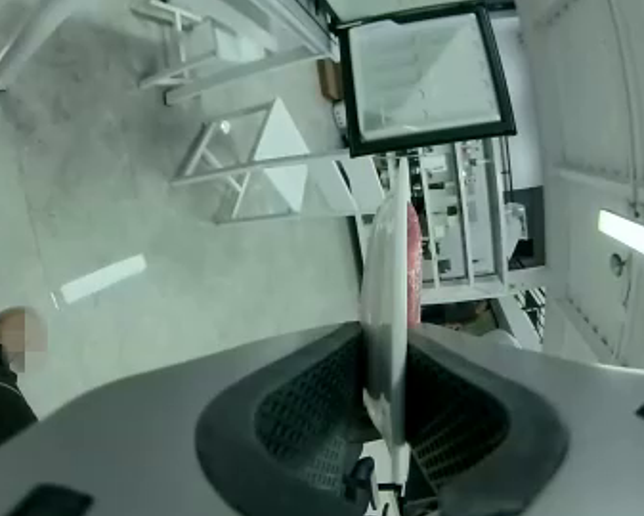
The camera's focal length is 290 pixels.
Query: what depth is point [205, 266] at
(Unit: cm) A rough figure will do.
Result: Its depth is about 139 cm.
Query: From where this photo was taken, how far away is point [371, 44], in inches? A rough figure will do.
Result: 26 in.
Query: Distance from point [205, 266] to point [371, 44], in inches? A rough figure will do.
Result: About 47 in apart.
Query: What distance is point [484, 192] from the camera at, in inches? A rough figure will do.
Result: It's 115 in away.
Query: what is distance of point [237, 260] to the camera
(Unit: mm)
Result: It's about 1608 mm away.
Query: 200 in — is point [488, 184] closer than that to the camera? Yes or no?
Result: yes
